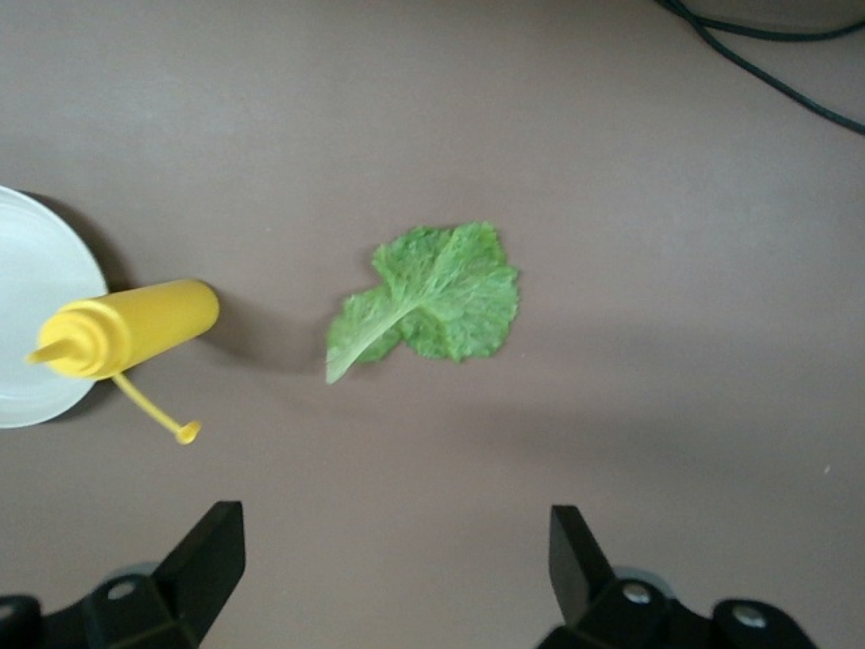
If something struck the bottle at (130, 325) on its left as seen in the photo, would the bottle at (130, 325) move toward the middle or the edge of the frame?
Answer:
The middle
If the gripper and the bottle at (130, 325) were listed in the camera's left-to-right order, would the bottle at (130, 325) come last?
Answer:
No
